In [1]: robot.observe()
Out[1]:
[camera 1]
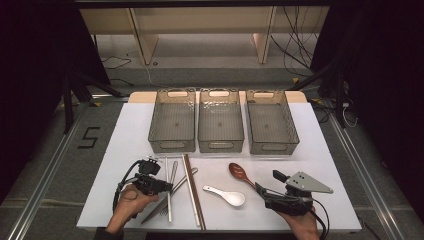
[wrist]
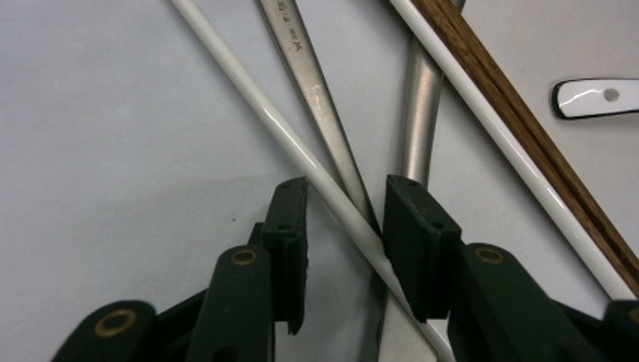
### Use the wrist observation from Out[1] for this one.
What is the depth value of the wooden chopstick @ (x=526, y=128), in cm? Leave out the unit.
12.6

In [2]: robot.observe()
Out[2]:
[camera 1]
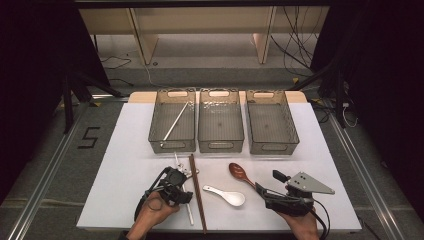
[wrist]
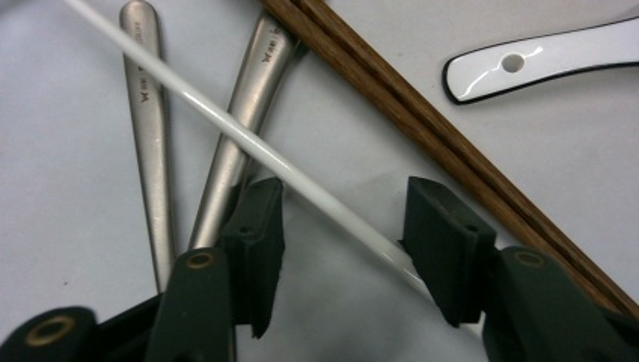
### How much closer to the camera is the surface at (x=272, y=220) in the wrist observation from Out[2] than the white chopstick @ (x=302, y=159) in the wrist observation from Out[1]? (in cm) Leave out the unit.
3.0

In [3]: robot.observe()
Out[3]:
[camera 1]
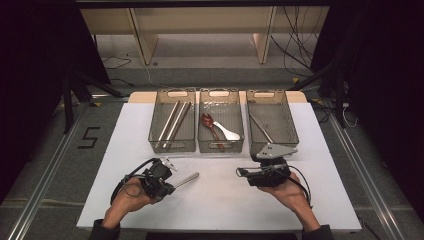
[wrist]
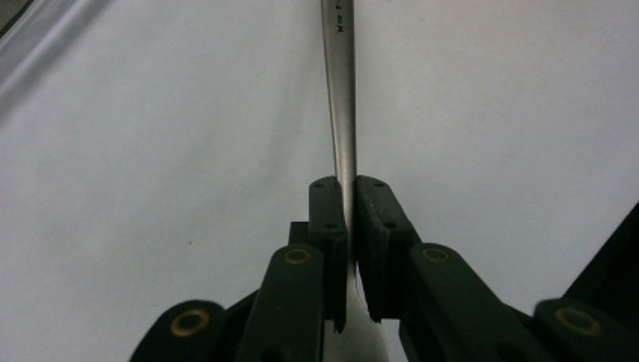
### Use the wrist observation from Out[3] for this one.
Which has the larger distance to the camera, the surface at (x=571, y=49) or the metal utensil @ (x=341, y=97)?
surface at (x=571, y=49)

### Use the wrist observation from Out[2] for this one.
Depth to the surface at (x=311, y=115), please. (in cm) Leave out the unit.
11.5

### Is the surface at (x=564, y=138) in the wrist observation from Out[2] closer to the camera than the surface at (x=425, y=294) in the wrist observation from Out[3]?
nope

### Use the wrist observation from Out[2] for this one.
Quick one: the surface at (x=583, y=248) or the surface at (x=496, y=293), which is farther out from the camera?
surface at (x=583, y=248)

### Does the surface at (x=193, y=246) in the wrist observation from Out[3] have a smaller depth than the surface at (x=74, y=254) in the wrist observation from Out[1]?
nope

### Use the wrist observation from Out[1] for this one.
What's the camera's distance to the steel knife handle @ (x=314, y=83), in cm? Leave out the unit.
11.7

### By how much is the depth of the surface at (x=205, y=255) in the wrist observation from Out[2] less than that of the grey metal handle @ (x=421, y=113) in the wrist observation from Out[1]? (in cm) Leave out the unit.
5.7

